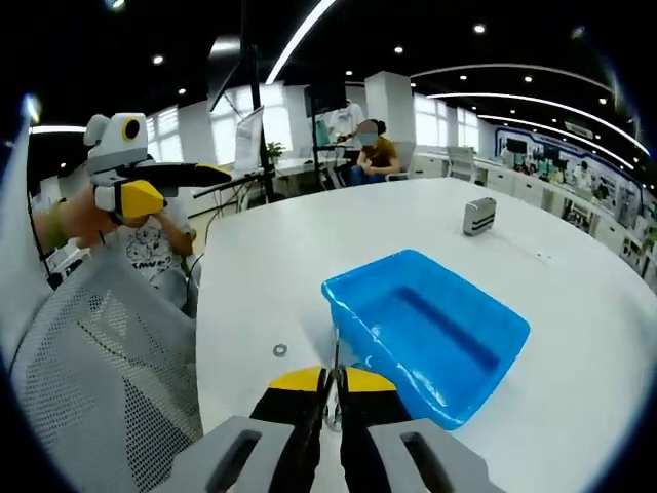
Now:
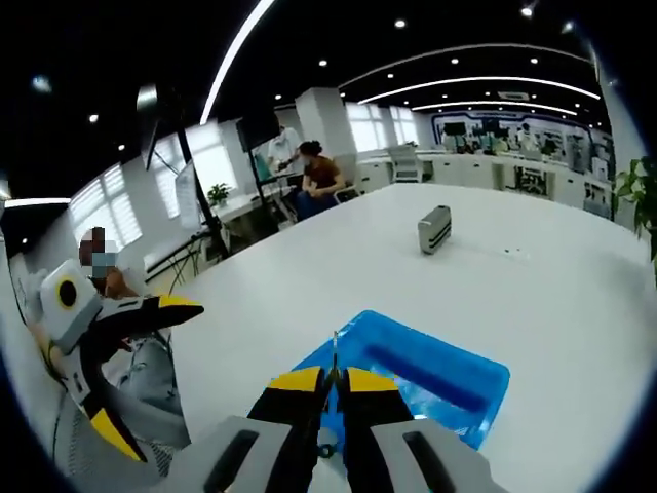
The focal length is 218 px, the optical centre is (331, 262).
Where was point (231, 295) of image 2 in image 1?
[275, 229]
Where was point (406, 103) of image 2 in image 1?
[473, 108]
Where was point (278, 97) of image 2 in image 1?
[349, 73]
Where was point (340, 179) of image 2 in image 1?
[395, 163]
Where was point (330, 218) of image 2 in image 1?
[382, 189]
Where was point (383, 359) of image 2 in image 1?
[412, 301]
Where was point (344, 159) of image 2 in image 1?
[403, 146]
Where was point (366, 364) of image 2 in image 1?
[394, 302]
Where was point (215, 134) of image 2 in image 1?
[279, 95]
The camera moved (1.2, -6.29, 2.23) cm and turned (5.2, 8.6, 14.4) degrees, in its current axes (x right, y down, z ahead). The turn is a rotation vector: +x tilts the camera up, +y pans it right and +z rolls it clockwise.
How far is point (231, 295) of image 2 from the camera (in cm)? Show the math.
Match in image 1: (275, 229)
Lens distortion: too large to triangulate
Depth by eye: about 44.3 cm
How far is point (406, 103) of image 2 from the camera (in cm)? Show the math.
Match in image 1: (473, 108)
Lens distortion: too large to triangulate
Depth by eye: about 496.8 cm
